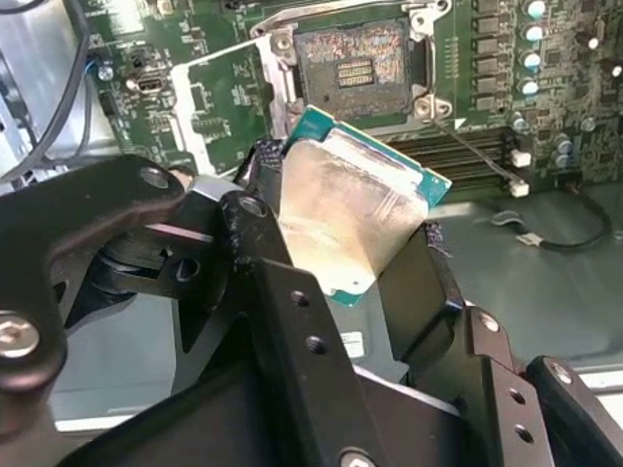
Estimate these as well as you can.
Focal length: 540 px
Quick one: depth of point (573,167)?
Approximately 32.2 cm.
I'd like to know which is nearer the camera: point (159,414) or point (205,275).
Pretty sure it's point (159,414).
Guess how far point (53,264) is from the lens.
Looks like 7.5 cm.
Is it point (19,433) or point (25,206) that's farther from the camera?
Farther: point (25,206)
how far away is point (205,275) from point (19,433)
It's about 5.3 cm.
